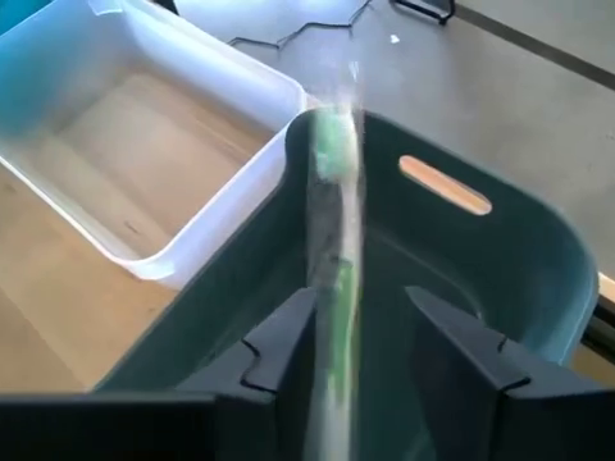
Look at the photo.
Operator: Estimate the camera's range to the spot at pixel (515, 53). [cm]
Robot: 145.8
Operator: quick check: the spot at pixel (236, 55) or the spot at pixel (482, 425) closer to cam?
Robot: spot at pixel (482, 425)
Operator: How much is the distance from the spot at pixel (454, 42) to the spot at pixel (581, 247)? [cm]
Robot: 158.2
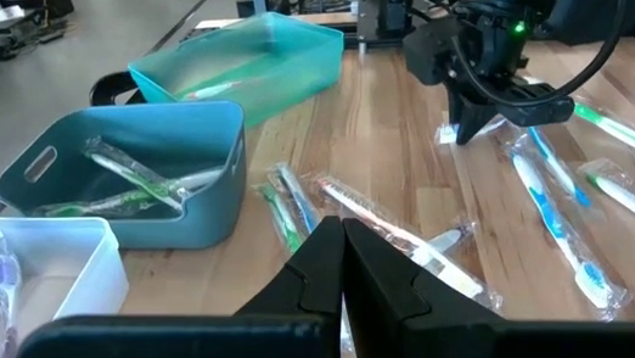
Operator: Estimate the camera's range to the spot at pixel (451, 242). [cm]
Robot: 33.5
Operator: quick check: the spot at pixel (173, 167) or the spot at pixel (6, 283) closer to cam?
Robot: spot at pixel (6, 283)
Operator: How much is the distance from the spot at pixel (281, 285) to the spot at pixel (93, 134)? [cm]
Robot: 42.9
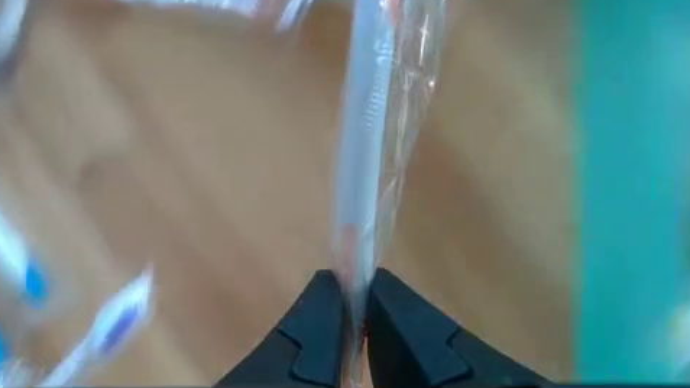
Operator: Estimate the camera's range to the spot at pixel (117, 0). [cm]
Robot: 22.3
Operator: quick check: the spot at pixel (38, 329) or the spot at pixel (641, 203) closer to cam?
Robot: spot at pixel (38, 329)
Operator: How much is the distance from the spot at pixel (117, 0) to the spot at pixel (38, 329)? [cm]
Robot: 16.0
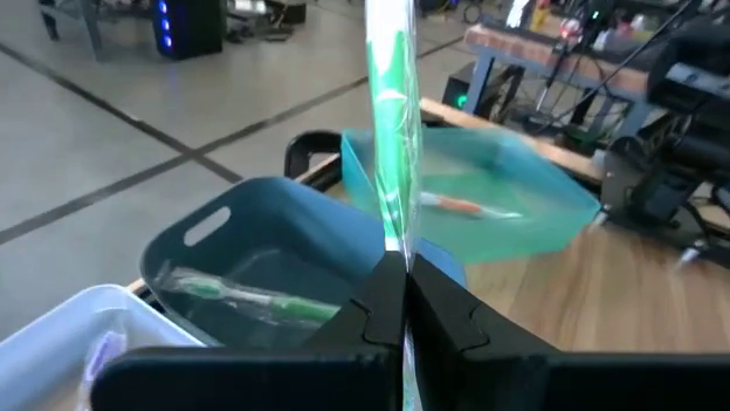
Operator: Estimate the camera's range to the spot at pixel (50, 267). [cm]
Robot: 132.9
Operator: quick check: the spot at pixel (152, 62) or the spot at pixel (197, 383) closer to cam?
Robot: spot at pixel (197, 383)
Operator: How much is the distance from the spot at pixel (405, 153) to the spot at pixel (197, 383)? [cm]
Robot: 7.9
